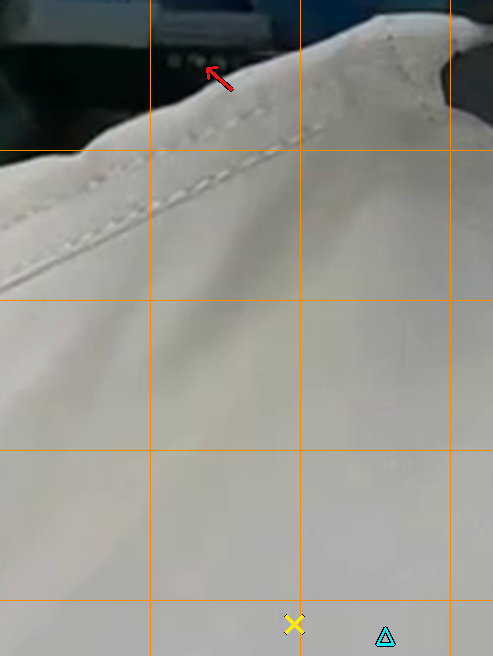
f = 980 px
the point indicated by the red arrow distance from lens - 14.4 cm.
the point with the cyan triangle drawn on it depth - 15.7 cm.
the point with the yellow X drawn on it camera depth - 16.0 cm.
